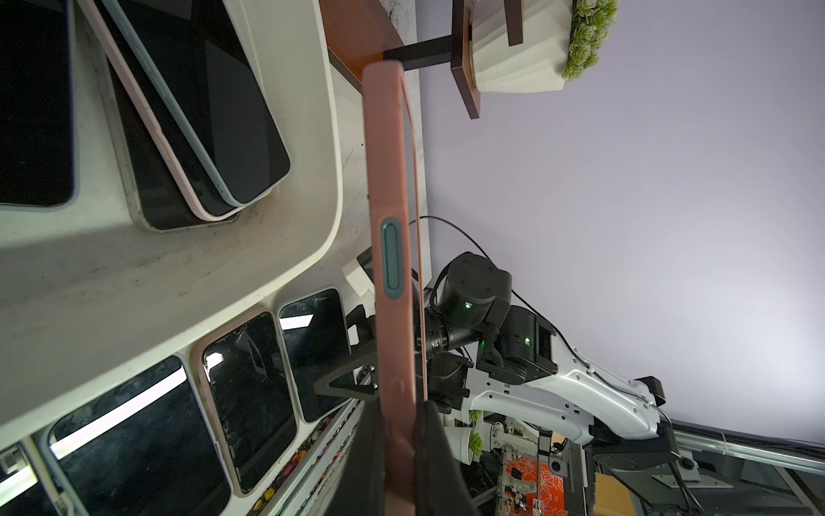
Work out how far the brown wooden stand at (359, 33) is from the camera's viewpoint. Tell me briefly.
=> Estimated at 414 mm.
